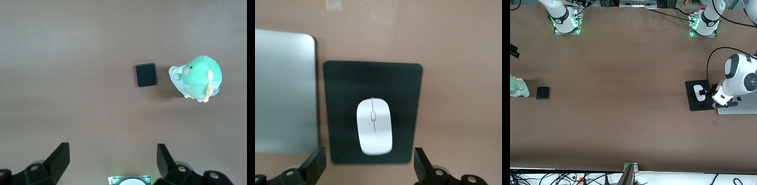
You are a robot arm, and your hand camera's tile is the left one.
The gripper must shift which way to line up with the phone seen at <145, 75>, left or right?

right

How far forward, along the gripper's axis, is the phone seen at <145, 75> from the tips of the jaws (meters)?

around 0.416 meters

